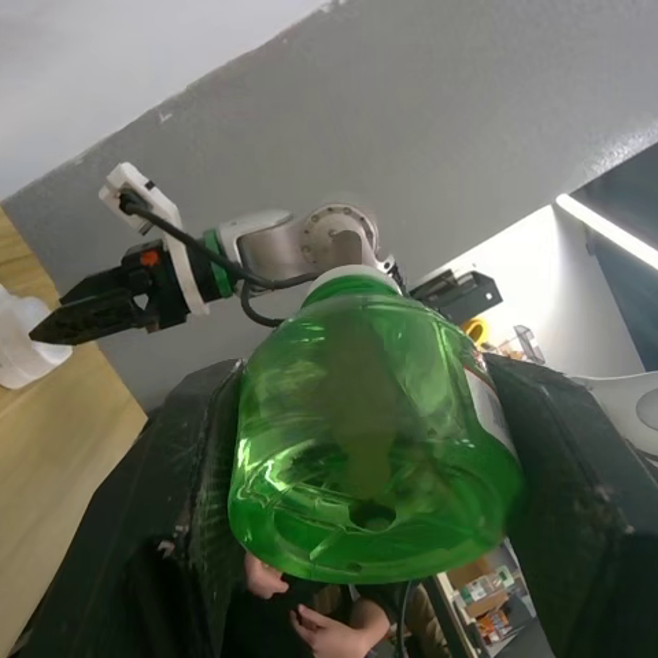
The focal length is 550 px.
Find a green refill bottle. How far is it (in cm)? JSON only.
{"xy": [377, 473], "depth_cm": 7.2}
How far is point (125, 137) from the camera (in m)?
0.688
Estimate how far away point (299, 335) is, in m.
0.083
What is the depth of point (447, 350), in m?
0.079
